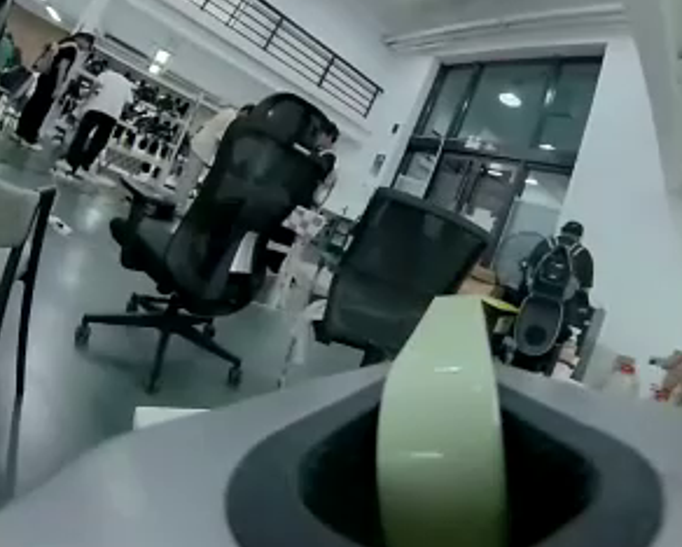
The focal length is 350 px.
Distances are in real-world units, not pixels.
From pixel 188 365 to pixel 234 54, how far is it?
520.2 cm

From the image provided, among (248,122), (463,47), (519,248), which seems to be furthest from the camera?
(463,47)

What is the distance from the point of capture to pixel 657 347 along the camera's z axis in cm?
268.8

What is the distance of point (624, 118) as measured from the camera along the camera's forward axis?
305.1 centimetres

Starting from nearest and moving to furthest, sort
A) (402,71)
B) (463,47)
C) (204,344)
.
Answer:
(204,344), (463,47), (402,71)

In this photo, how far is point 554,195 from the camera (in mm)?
4049

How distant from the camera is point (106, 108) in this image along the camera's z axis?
3467 millimetres

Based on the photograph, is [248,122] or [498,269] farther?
[498,269]

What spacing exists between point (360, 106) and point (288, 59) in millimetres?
1683

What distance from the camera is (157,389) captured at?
1.278 metres

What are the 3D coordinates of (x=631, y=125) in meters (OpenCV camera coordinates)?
(3.417, -1.643, 2.989)

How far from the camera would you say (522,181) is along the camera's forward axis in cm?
444.4

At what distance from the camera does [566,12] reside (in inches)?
132.10

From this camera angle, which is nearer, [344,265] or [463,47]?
[344,265]

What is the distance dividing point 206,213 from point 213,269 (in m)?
0.196

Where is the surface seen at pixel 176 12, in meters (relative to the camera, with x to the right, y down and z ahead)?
(-2.678, -3.629, 4.289)

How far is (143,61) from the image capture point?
15.158ft

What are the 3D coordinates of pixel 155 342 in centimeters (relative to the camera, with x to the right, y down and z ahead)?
(-81.2, 31.9, 156.3)

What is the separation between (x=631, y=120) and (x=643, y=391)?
10.276ft

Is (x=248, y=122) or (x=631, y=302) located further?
(x=631, y=302)

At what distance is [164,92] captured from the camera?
505.6cm

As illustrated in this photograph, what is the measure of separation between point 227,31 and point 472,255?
18.115 ft

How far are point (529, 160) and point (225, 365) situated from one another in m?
4.584
